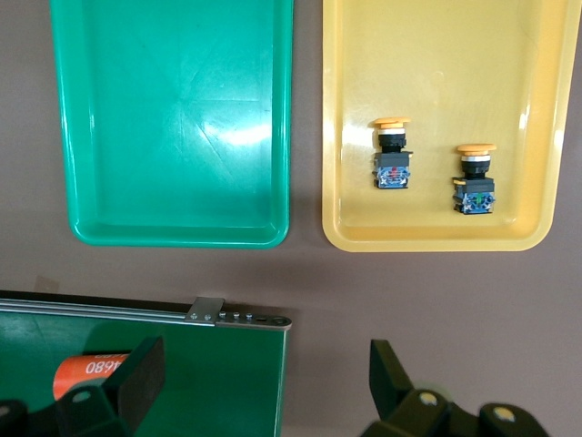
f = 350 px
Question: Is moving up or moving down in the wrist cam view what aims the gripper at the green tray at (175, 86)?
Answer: up

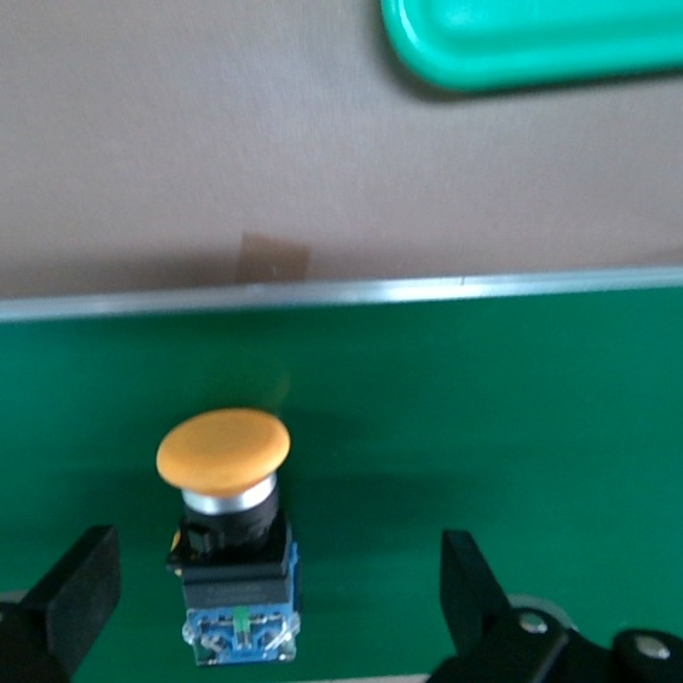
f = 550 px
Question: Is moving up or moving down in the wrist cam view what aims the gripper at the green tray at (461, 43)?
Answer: up

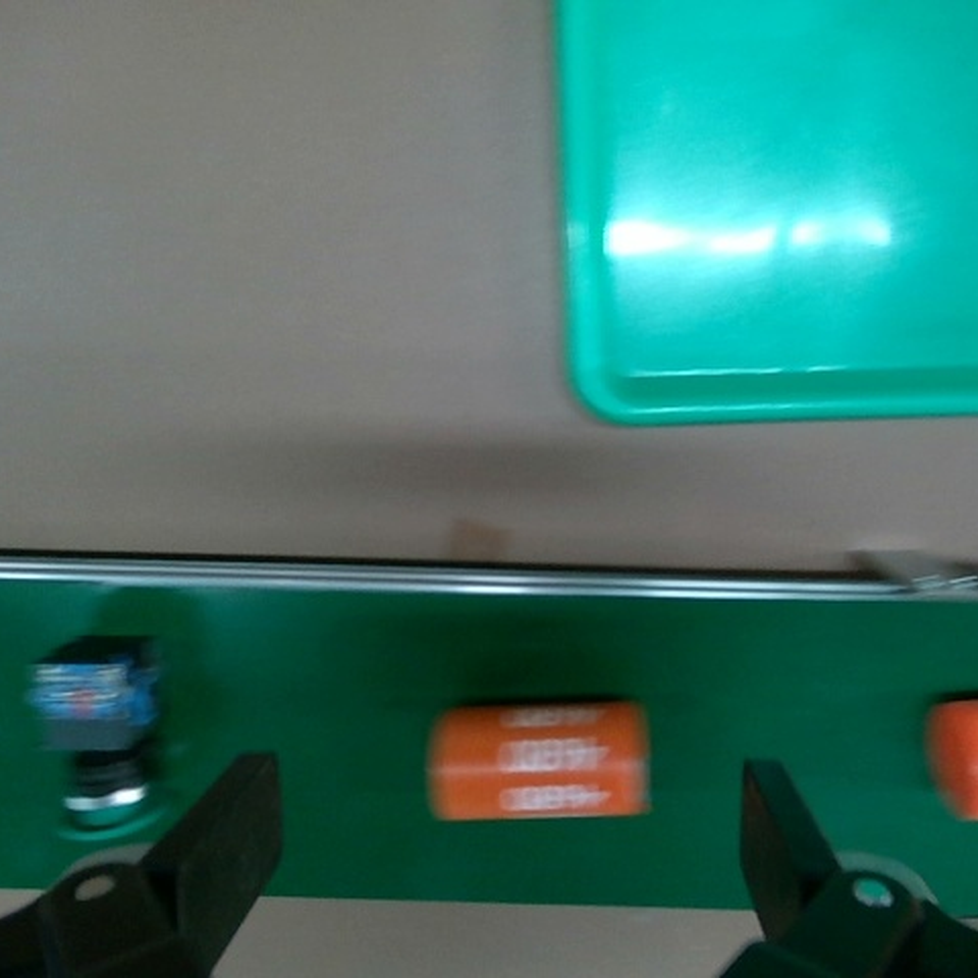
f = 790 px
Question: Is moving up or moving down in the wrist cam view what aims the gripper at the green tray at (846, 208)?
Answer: up

